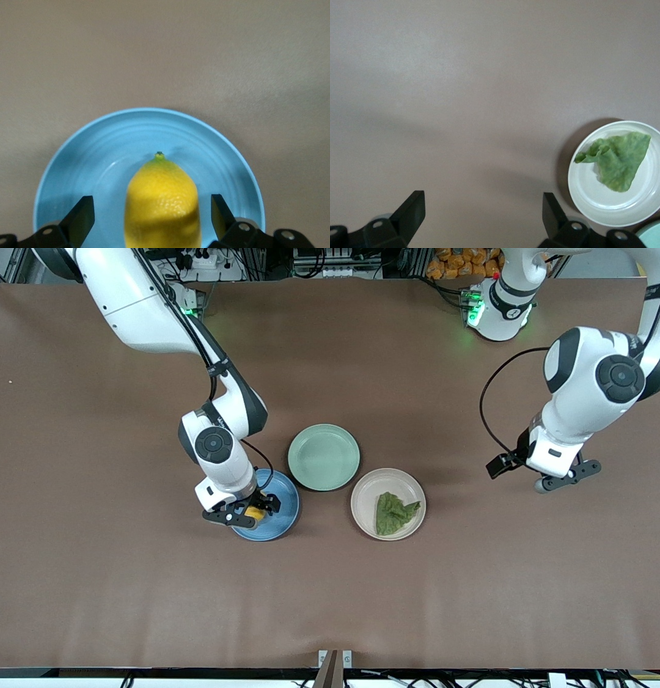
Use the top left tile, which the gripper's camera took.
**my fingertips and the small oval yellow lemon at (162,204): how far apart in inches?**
1.3 in

